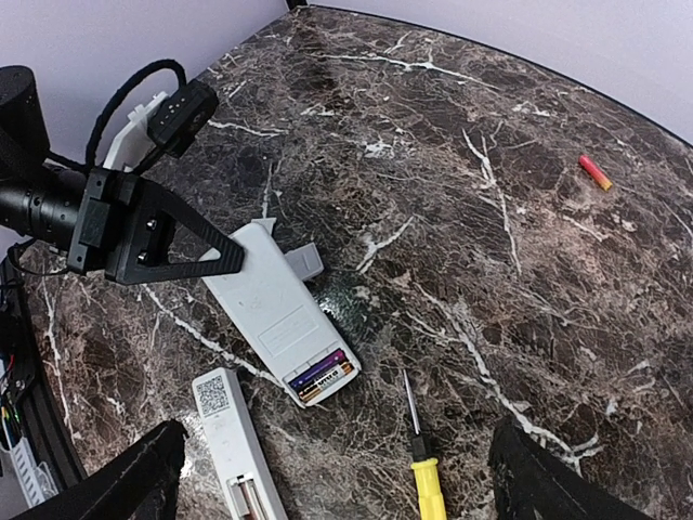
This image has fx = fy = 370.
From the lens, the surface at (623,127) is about 31.4 cm away.
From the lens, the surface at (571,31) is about 33.3 cm away.
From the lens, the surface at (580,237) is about 27.6 cm away.
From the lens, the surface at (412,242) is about 31.4 cm away.
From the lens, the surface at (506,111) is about 35.9 cm away.
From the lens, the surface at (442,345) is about 26.8 cm away.
